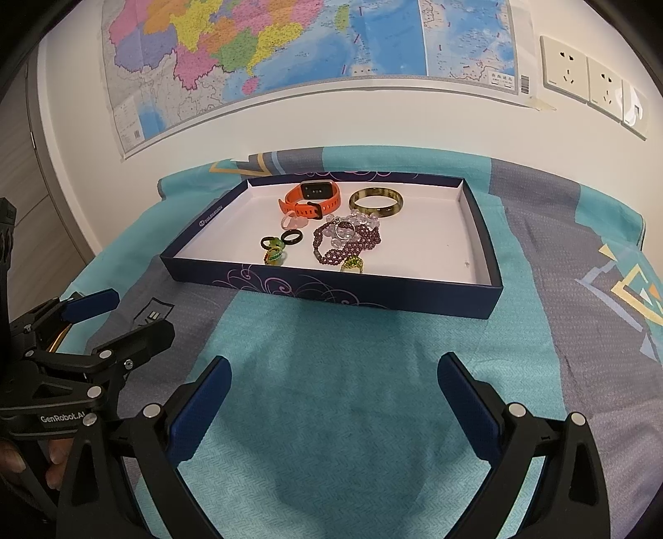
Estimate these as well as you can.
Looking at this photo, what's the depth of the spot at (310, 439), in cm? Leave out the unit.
11.8
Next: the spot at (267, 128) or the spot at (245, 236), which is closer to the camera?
spot at (245, 236)
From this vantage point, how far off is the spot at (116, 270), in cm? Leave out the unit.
27.6
